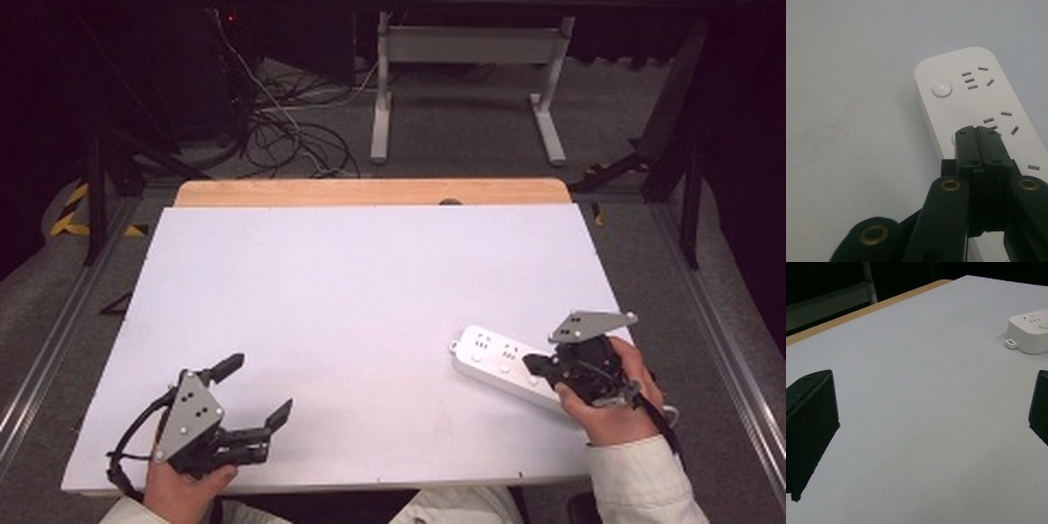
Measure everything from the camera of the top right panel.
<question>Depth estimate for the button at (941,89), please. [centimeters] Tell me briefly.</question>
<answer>The button at (941,89) appears at a camera distance of 17 centimeters.</answer>
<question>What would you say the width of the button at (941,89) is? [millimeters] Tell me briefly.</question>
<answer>The real width of the button at (941,89) is roughly 14 millimeters.</answer>
